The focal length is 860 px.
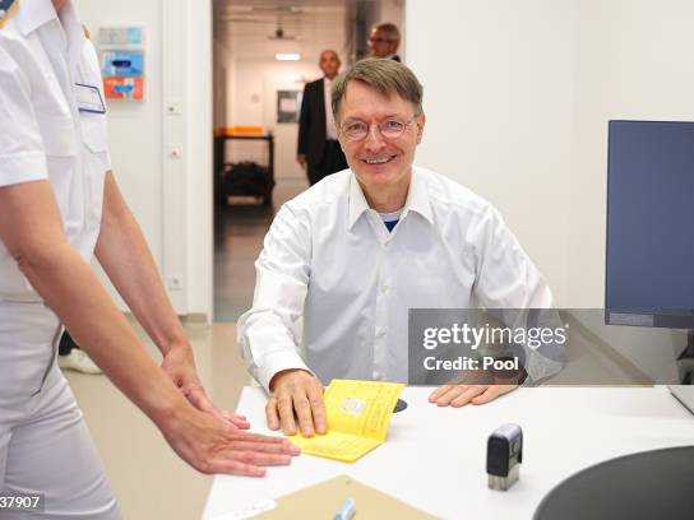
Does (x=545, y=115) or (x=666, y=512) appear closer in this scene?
(x=666, y=512)

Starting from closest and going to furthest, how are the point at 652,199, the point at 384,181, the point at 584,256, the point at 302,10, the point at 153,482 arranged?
the point at 652,199 → the point at 384,181 → the point at 153,482 → the point at 584,256 → the point at 302,10

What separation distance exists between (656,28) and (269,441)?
364 cm

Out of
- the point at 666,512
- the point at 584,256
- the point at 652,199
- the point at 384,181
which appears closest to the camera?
the point at 666,512

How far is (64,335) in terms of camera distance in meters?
4.72

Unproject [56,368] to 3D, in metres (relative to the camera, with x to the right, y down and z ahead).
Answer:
(-0.54, 0.20, 1.59)

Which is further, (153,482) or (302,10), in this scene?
(302,10)

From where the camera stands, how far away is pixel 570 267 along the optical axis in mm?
5672

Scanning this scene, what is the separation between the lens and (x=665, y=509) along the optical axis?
1.22 m

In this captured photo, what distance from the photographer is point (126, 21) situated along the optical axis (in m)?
5.50

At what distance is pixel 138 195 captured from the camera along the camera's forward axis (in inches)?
222

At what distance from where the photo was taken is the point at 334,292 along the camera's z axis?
2.22m

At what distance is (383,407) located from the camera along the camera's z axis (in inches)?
60.2

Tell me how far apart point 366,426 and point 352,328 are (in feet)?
2.40

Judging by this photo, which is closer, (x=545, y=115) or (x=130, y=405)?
(x=130, y=405)

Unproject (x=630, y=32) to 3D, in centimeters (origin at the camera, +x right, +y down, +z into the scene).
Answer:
(152, -122, 462)

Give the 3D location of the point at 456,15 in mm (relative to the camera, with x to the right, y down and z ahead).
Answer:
(699, -1566, 5523)

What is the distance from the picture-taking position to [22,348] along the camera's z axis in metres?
1.35

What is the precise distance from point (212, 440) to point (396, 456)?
0.31 metres

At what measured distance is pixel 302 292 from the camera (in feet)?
7.02

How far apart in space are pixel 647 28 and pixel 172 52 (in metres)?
2.87

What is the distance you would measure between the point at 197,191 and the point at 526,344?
13.2 feet

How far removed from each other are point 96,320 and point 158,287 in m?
0.48
